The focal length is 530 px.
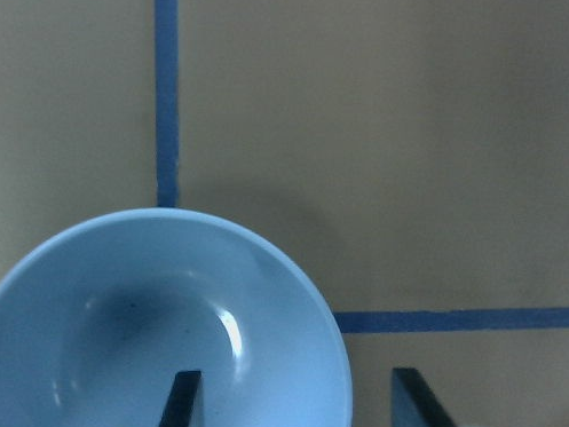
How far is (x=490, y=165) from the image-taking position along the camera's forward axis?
250 mm

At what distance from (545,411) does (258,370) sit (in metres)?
0.143

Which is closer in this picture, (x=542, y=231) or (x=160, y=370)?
(x=160, y=370)

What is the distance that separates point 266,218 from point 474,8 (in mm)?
134

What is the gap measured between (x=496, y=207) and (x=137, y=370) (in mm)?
177

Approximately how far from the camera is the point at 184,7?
0.227 meters

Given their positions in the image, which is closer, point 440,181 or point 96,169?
point 96,169

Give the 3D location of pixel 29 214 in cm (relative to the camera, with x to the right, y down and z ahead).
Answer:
(-11.0, 0.1, 22.4)

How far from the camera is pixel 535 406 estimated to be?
0.260 meters

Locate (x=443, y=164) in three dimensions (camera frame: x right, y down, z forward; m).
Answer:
(0.073, -0.023, 0.247)

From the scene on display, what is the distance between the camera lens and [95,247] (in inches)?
7.50

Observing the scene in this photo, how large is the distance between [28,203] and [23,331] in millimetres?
59

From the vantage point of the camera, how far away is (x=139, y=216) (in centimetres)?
17.9

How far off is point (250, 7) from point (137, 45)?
52mm

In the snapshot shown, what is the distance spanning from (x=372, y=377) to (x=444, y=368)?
34 mm

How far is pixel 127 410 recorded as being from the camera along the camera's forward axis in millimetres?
224

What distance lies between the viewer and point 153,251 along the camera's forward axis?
0.206m

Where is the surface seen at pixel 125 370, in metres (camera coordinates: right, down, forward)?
(-0.068, 0.067, 0.225)

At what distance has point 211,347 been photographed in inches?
9.12

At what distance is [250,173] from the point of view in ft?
0.773
